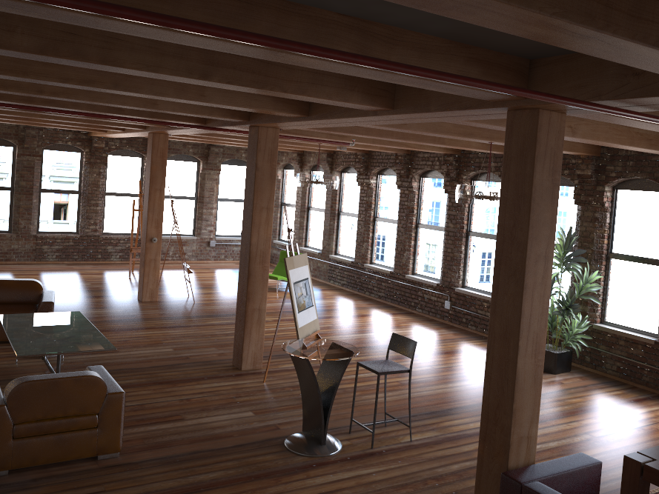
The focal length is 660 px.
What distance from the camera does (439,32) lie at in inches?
147

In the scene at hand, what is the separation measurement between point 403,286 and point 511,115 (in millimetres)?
8875

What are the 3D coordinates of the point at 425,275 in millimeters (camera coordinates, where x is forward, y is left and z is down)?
(12974, -1904, 553)

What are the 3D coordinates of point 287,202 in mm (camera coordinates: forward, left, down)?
(17969, 1154, -1221)

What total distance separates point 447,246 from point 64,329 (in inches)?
275

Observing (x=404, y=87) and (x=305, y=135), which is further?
(x=305, y=135)

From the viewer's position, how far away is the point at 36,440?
211 inches

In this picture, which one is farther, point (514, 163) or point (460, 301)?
point (460, 301)

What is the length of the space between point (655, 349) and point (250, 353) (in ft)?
17.5

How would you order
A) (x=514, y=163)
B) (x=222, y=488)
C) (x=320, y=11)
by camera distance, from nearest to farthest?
(x=320, y=11), (x=514, y=163), (x=222, y=488)

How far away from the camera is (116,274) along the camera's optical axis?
1489 centimetres

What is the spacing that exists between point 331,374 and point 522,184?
2716mm

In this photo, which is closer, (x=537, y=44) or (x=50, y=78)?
(x=537, y=44)

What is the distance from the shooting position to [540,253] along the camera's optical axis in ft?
14.9

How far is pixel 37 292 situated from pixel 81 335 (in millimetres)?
2525

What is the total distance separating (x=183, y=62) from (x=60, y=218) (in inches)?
496

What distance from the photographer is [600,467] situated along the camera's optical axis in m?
4.82

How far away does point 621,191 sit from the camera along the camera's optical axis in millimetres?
9328

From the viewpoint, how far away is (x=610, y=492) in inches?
224

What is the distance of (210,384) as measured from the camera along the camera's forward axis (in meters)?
7.82

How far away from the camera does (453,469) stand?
19.5ft

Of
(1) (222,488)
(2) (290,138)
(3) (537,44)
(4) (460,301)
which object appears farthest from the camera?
(4) (460,301)

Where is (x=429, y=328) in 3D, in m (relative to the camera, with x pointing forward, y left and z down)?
(11.65, -1.77, 1.43)
